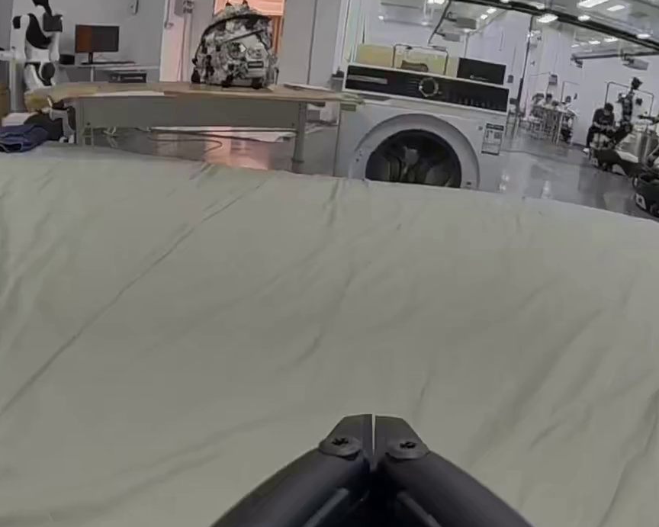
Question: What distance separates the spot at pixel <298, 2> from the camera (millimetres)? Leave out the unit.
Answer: 5626

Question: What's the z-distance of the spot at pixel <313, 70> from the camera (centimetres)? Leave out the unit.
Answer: 604.6

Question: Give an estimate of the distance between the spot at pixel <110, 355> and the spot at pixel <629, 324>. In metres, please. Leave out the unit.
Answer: 0.578

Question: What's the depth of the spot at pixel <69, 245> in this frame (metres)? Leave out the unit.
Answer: 0.533

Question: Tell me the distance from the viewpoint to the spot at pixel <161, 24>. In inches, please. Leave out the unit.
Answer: 208.6

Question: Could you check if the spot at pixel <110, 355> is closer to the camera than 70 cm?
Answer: Yes

